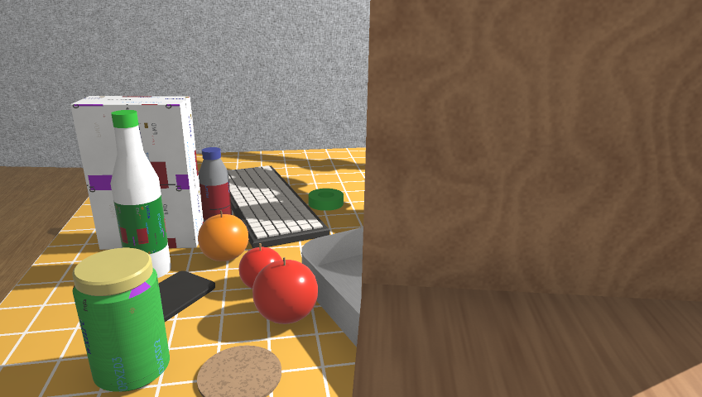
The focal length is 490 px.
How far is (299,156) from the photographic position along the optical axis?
1.224m

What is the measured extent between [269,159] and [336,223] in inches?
15.92

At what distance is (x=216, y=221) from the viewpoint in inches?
27.97

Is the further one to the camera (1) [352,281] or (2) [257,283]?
(1) [352,281]

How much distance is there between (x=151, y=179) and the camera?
25.40 inches

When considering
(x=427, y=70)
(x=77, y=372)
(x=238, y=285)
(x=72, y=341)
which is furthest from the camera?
(x=238, y=285)

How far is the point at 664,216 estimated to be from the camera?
235 mm

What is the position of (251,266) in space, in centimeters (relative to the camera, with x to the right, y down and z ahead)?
(-13.0, 8.9, 63.6)

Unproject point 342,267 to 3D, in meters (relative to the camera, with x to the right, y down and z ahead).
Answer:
(-0.013, 0.102, 0.719)

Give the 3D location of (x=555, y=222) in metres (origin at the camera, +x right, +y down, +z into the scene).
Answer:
(0.100, 0.012, 0.240)

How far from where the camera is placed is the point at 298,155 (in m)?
1.236

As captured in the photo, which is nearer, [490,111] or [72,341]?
[490,111]

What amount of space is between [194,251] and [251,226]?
0.326ft

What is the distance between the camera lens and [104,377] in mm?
478

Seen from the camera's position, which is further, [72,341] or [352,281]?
[352,281]

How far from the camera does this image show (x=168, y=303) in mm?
619

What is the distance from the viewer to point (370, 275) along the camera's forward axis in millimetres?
259

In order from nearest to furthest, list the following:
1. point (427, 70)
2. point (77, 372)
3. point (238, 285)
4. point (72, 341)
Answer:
point (427, 70) < point (77, 372) < point (72, 341) < point (238, 285)

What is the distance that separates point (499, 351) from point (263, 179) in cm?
85.3

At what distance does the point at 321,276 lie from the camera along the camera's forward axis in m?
0.614

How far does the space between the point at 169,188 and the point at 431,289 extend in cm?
57.3

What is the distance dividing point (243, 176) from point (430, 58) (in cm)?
85.9

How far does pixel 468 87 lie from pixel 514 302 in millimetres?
111
